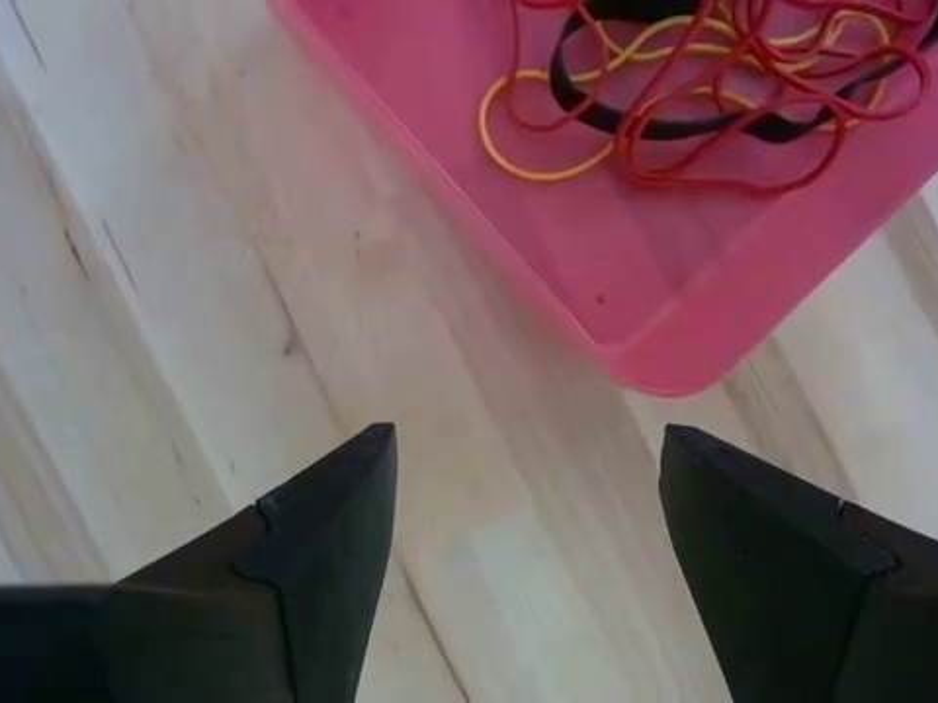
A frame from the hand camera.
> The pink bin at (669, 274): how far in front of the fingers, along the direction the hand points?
120 millimetres
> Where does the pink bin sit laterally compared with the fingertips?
54 millimetres to the right
